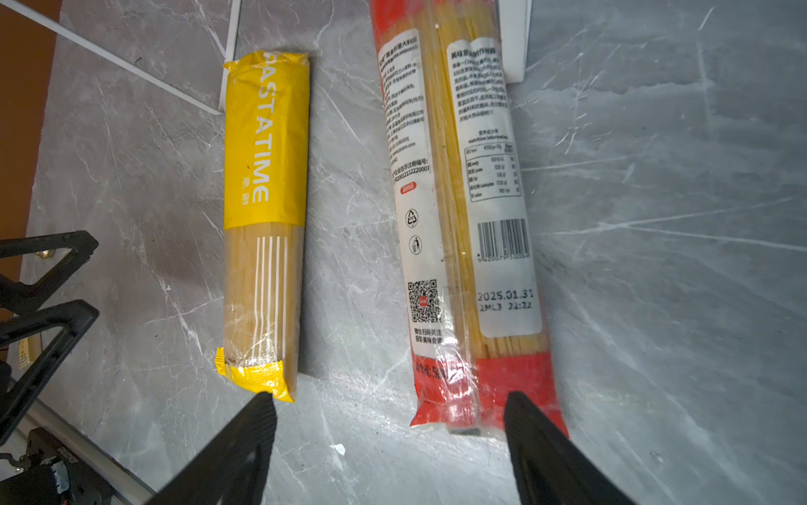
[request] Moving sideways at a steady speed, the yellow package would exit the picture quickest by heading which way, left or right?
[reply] Left.
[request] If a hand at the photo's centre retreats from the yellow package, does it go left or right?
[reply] Right.
